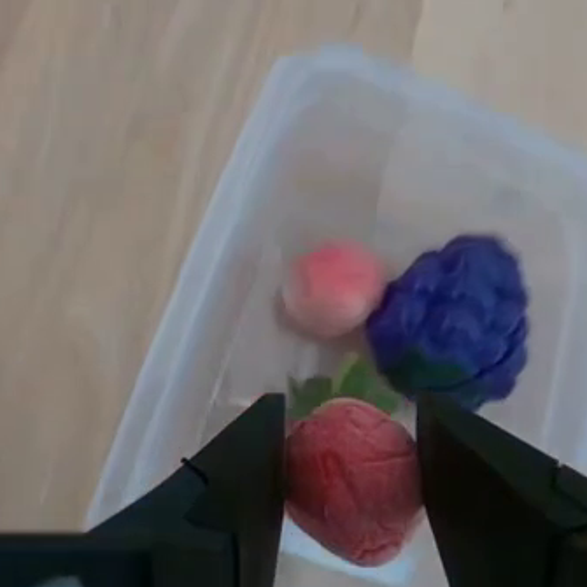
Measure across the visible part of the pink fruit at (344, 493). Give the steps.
Real size ≈ 2.4 cm
Edges: (316, 536), (392, 421)
Size in the image = √((392 - 316)² + (536 - 421)²) = 138 px
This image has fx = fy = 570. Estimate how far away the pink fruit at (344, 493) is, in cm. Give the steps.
Depth = focal length · real size / size in the image = 570 · 2.4 / 138 = 9.9 cm
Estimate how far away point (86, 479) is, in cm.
17.3
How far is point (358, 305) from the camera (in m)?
0.17
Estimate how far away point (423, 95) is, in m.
0.23
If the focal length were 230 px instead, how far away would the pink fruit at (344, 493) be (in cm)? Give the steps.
Depth = focal length · real size / size in the image = 230 · 2.4 / 138 = 4.0 cm
